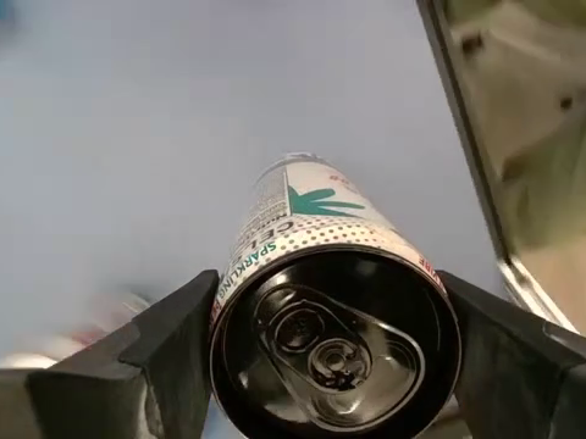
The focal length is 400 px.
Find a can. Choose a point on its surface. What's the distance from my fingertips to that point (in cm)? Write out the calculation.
Where the fingertips would meet: pixel (327, 293), depth ≈ 11.0 cm
Can: pixel (333, 359), depth ≈ 8.3 cm
Forward = object depth - fingertip depth = 8.3 - 11.0 = -2.7 cm
Right of the fingertips ≈ -0.1 cm
Down from the fingertips ≈ 0.9 cm
Distance = √(forward² + right² + down²) = √((-2.7)² + (-0.1)² + 0.9²) = 2.8 cm
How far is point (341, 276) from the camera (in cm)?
8.2
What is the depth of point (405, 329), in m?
0.083
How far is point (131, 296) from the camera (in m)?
0.313
